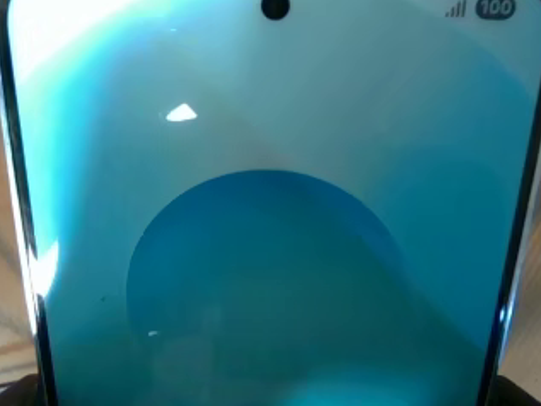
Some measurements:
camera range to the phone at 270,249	7.9 cm
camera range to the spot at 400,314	8.2 cm
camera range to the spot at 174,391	8.7 cm
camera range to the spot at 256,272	8.0 cm
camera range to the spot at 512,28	6.8 cm
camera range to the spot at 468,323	8.2 cm
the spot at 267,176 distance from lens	7.5 cm
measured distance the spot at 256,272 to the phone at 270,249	0.4 cm
